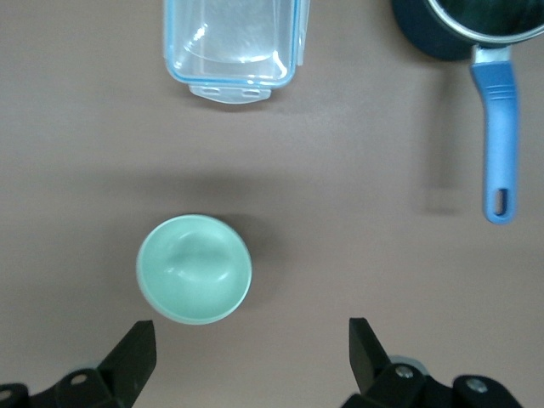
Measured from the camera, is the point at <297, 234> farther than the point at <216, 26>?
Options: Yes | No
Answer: Yes
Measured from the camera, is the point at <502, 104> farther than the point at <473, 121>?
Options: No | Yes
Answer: No
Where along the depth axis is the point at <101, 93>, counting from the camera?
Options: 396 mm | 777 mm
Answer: 396 mm
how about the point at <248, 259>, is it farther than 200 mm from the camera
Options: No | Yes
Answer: Yes
